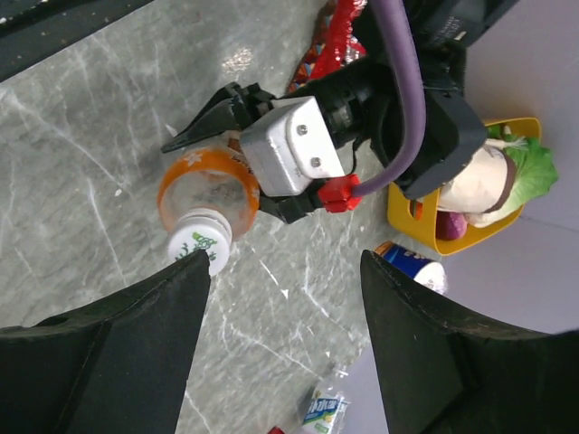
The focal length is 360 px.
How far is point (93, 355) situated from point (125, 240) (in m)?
0.367

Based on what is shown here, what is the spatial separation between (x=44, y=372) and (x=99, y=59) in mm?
363

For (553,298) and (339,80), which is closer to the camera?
(339,80)

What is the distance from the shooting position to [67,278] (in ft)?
1.233

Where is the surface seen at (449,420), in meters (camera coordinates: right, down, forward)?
(0.029, 0.040, 0.067)

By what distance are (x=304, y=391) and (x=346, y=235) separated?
0.313 meters

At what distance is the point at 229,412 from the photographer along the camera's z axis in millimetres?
575

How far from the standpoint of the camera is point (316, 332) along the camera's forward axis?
640 millimetres

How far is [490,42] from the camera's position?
0.614 metres

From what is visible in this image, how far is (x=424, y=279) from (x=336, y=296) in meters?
0.156

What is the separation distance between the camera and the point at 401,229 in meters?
0.623

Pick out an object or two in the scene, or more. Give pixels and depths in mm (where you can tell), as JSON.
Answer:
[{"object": "white cap", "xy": [199, 244]}, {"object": "orange drink bottle", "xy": [204, 194], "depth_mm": 200}]

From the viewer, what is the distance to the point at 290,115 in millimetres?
187

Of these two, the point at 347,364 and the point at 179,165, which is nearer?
the point at 179,165

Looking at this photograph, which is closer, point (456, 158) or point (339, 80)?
point (456, 158)

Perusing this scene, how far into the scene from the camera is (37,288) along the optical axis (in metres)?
0.362

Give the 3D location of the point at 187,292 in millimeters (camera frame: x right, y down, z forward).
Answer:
(-36, 26, 119)

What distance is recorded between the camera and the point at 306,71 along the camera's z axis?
0.451 meters
